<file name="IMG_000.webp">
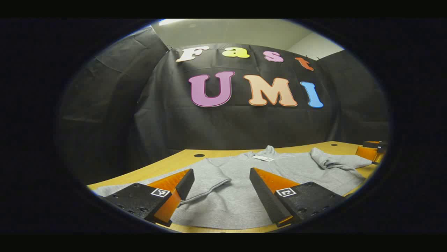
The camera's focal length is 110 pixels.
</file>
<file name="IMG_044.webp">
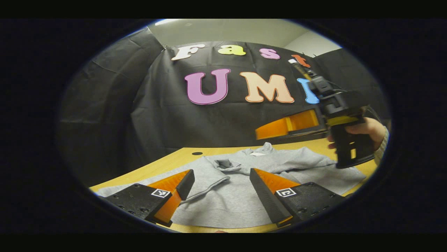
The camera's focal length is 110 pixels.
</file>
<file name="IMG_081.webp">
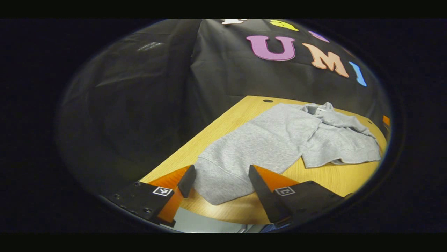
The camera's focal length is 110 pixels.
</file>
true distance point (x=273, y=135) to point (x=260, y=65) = 56.8 cm
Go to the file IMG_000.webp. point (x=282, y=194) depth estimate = 6.2 cm
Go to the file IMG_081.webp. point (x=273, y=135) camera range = 23.5 cm
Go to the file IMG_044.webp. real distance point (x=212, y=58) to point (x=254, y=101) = 43.5 cm
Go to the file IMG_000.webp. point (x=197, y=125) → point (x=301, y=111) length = 69.4 cm
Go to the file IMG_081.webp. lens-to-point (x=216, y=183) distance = 14.0 cm
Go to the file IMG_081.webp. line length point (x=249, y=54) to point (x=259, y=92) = 29.8 cm
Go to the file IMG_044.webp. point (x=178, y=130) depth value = 64.9 cm
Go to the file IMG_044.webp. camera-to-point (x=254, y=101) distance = 61.6 cm
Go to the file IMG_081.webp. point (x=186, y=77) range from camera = 60.7 cm
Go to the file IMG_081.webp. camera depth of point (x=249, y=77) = 62.7 cm
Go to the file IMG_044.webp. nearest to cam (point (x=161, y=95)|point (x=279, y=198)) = point (x=279, y=198)
